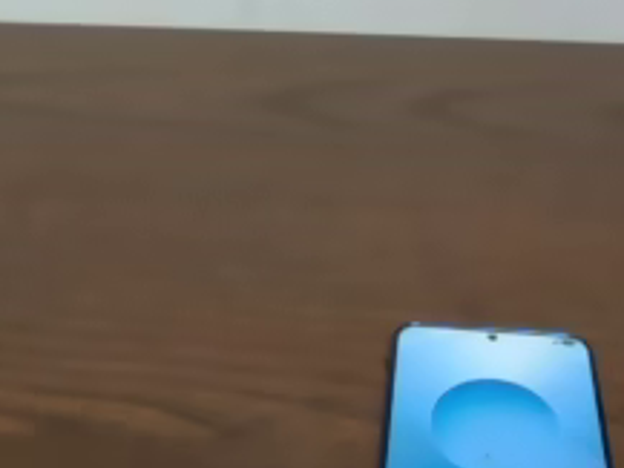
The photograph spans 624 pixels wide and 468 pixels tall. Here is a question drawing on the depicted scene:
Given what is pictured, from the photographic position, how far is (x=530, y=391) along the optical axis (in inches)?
12.89

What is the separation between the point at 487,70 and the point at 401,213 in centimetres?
17.4

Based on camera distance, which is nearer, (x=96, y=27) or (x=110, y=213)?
(x=110, y=213)

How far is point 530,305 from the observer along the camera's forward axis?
383 mm

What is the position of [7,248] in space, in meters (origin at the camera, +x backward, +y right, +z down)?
(-0.412, -0.131, 0.006)

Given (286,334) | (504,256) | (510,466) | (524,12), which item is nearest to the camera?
(510,466)

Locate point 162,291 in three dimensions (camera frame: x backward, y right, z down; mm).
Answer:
(-388, -60, 23)

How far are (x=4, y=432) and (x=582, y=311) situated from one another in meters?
0.223

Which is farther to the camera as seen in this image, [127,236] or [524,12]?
[524,12]

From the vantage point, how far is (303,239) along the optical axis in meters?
0.420

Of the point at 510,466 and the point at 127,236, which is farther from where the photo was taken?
the point at 127,236

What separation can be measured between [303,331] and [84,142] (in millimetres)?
186

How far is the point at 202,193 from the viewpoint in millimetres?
450

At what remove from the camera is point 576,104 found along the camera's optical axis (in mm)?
531

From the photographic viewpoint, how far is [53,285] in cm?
39.1

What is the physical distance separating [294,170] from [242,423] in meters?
0.168

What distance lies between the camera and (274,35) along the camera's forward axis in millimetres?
606

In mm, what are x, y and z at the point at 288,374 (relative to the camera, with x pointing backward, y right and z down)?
(-349, -8, 51)

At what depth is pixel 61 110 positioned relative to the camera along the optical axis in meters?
0.518

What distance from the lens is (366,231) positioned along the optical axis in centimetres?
42.4

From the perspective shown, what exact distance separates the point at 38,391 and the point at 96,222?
107 mm

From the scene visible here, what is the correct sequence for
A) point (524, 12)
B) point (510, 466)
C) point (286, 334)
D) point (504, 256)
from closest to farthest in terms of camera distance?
point (510, 466), point (286, 334), point (504, 256), point (524, 12)

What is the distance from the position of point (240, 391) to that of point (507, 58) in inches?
12.97
